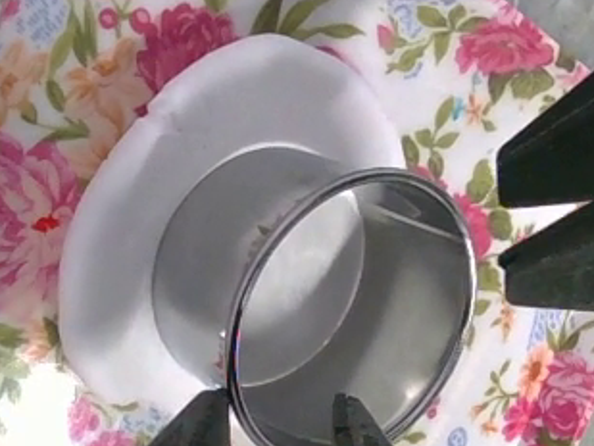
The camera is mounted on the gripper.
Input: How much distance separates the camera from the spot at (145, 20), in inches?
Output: I'd estimate 6.7 in.
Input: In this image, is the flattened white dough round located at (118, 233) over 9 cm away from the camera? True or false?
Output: true
